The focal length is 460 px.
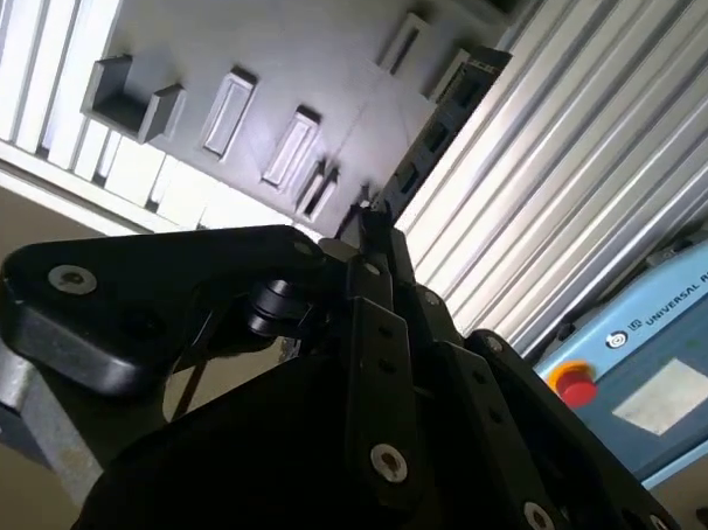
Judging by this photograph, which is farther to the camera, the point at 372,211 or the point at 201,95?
the point at 201,95

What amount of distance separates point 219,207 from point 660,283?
33.3 cm

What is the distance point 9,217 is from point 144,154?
0.406 feet

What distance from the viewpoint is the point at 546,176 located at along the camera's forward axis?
338 millimetres

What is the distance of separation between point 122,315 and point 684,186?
0.40 m

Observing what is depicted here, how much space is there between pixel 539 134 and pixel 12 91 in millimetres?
358

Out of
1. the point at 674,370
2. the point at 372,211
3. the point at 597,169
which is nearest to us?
the point at 372,211

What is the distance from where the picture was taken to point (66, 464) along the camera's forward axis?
6.4 centimetres

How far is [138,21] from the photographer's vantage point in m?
0.28

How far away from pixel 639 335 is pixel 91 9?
0.45 metres

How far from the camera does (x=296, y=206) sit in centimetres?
33.5

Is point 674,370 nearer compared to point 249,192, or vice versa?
point 249,192

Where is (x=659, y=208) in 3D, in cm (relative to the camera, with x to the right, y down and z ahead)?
(23.6, -4.4, 35.1)

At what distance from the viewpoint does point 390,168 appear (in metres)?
0.33

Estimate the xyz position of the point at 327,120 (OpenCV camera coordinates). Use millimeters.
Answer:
(-18, -97, 309)

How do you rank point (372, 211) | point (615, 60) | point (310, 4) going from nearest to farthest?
point (372, 211) → point (310, 4) → point (615, 60)

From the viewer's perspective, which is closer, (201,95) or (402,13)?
(402,13)

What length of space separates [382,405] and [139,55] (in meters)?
0.30

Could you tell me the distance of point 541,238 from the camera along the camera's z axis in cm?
36.2

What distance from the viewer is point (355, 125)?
0.31 m

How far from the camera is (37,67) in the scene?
297 millimetres

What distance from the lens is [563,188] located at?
0.34m

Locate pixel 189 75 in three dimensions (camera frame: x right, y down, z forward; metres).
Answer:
(-0.105, -0.121, 0.294)
